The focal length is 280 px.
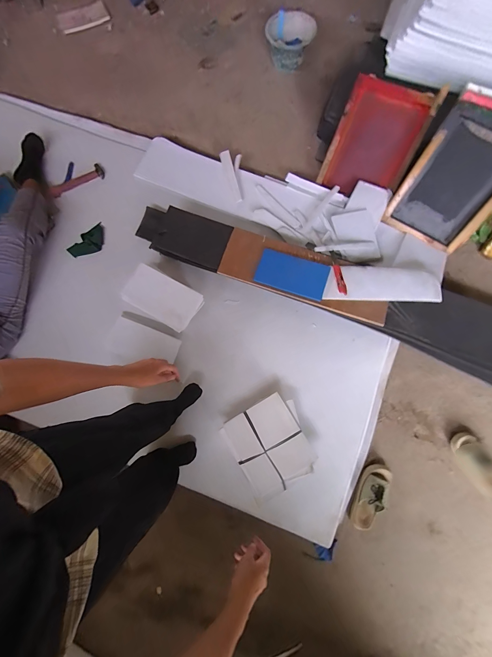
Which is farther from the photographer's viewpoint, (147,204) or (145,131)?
(145,131)

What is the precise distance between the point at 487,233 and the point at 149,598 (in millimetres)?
2078

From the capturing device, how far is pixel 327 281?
1.11 m

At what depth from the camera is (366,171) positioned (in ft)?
4.26

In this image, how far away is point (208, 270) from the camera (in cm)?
118.9

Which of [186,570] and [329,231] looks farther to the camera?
[329,231]

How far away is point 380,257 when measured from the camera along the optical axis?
122.1 cm

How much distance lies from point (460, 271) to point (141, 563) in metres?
1.82

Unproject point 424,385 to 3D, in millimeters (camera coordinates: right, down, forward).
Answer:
(763, 244, 1176)

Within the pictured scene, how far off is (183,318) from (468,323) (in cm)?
121.4

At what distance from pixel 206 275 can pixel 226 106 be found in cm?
106.1

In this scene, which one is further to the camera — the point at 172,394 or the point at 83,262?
the point at 83,262

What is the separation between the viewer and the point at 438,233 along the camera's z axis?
1285 millimetres

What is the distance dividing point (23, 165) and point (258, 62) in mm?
1338

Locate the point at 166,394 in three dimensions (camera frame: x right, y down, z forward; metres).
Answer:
(-0.319, 0.264, 1.104)

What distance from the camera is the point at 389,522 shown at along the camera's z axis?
112.7 centimetres

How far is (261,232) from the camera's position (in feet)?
3.98

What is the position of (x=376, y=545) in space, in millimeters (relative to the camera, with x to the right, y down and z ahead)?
(534, 884, 1123)

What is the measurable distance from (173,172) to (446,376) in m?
1.57

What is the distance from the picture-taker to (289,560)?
120.9 cm

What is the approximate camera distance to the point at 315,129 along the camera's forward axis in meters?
1.52
